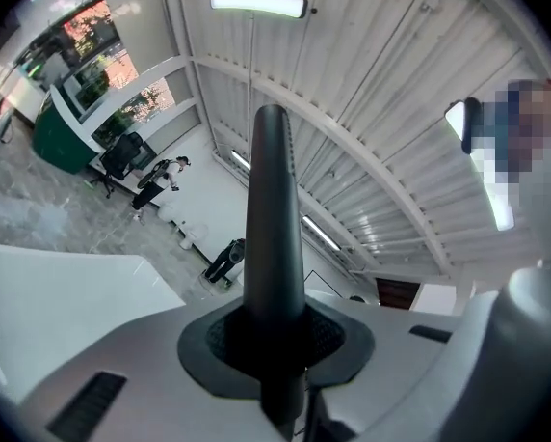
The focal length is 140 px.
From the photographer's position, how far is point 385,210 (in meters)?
1.958

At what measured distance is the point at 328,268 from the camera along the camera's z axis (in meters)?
4.440

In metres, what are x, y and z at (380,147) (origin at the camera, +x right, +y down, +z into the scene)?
(1.198, -0.827, 1.342)

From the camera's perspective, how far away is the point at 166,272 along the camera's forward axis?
76.31 inches

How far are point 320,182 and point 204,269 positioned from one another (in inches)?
133.84

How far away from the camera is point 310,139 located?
6.561ft

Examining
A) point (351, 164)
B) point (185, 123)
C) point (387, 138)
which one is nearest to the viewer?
point (387, 138)

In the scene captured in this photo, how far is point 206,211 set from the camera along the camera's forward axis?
13.970ft

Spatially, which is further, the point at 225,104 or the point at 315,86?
the point at 225,104

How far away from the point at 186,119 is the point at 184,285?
381.0cm

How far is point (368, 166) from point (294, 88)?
1335mm

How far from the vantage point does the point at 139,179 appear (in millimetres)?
2746

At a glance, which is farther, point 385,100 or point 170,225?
point 170,225

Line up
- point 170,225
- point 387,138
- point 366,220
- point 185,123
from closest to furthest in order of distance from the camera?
point 387,138
point 366,220
point 185,123
point 170,225

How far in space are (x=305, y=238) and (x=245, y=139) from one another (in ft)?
10.567

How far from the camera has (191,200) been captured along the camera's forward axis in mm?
4235

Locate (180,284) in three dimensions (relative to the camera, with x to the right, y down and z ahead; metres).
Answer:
(-1.546, 1.046, 2.030)

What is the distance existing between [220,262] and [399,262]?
3850 millimetres

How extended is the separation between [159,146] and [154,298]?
3.745m

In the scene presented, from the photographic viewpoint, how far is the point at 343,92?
114.4 cm

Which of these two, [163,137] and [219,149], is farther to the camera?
[219,149]

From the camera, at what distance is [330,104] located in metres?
1.358

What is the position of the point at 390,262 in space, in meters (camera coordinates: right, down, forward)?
(2.561, 0.919, 2.725)
